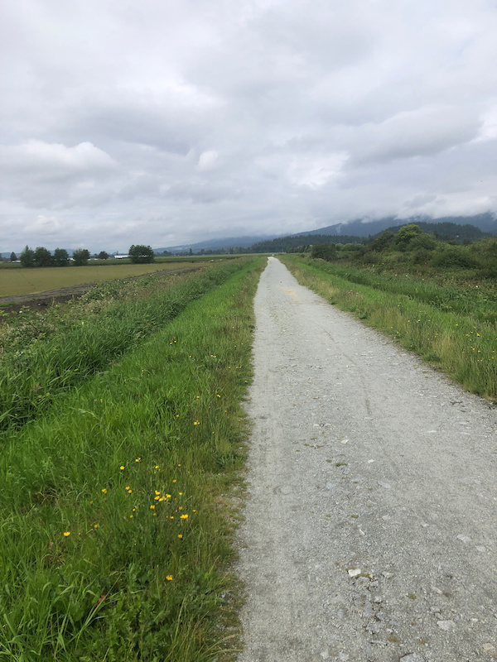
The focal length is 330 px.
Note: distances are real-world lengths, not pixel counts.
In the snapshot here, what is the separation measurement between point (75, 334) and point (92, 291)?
47.3 ft

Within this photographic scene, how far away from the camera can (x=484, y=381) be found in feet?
17.5

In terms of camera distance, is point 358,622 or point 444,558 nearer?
point 358,622

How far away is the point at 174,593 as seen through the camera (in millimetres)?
2133

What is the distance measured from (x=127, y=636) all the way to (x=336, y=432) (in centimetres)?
318

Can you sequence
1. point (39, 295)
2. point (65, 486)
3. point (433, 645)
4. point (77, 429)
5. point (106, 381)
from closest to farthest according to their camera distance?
point (433, 645), point (65, 486), point (77, 429), point (106, 381), point (39, 295)

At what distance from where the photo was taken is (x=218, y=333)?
9398 mm

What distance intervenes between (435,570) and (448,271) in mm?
30461

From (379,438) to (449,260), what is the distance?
105 feet

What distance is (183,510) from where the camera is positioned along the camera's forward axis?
2838 mm

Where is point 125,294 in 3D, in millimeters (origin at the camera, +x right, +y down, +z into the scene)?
(-7442, -2230, 20156)

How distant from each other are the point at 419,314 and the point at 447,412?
5.70 m

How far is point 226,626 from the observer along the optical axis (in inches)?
81.7

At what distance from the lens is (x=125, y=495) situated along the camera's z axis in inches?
116

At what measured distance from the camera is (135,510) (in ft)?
8.87

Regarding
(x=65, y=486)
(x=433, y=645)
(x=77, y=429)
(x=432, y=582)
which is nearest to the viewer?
(x=433, y=645)

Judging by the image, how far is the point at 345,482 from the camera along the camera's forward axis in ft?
11.2

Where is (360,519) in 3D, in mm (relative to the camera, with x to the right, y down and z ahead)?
(979, 1644, 2906)

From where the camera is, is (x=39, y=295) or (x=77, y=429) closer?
(x=77, y=429)

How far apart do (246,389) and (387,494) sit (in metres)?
3.26

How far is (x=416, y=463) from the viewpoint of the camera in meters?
3.61

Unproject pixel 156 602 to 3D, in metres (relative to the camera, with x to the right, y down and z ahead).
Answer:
(-0.58, 1.70, 2.08)

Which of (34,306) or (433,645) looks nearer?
(433,645)
